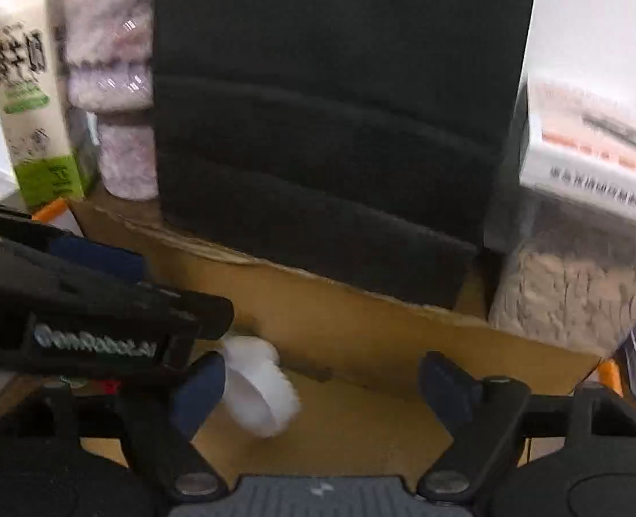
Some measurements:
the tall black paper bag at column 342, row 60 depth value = 21.3 centimeters
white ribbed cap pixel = column 259, row 390
